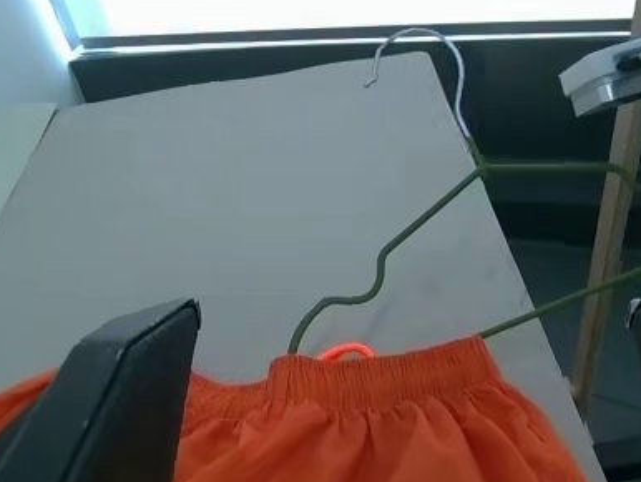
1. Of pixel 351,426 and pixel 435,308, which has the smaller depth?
pixel 351,426
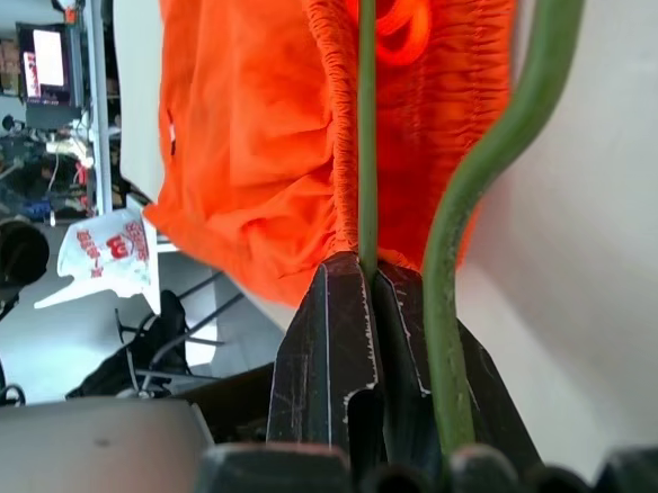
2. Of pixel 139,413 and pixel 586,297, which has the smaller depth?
pixel 586,297
